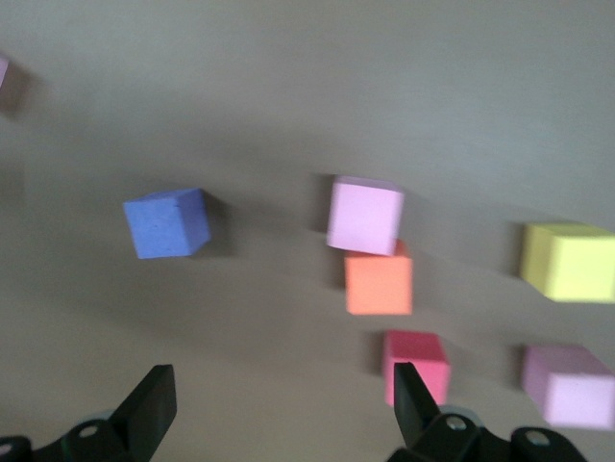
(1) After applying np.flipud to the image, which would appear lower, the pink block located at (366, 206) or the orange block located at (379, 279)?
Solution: the pink block
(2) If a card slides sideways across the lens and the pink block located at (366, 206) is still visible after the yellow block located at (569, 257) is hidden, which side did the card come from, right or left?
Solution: right
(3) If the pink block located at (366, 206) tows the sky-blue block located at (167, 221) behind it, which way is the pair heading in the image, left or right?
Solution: right
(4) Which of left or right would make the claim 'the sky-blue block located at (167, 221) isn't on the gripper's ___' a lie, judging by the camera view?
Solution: left
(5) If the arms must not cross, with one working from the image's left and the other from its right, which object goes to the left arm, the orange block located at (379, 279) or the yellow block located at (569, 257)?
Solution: the orange block
